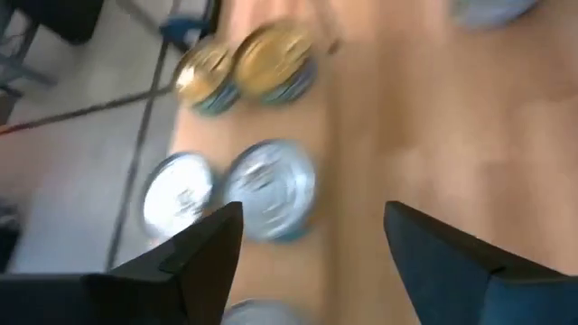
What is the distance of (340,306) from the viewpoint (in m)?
0.256

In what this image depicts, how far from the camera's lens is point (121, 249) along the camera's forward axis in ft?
5.204

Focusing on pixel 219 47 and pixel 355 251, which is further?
pixel 219 47

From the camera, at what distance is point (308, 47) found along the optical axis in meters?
0.272

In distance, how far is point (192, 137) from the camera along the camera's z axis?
13.47 inches

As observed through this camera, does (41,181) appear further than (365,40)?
Yes

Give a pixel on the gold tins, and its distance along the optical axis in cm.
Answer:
(275, 58), 28.5 cm

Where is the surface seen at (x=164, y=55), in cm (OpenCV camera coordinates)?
(-89.8, -78.2, 207.3)

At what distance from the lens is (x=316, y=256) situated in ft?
0.766

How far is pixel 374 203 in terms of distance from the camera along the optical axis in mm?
273

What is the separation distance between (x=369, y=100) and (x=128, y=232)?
1685 mm

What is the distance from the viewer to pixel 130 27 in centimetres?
245.4

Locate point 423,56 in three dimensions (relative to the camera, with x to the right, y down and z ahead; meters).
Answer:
(0.138, -0.113, 0.302)

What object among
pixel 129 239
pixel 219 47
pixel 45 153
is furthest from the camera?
pixel 45 153

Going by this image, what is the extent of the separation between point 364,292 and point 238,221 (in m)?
0.195

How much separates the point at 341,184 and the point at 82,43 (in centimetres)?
336.3

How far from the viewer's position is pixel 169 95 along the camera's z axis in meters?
1.884

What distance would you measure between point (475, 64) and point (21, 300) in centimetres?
33.8
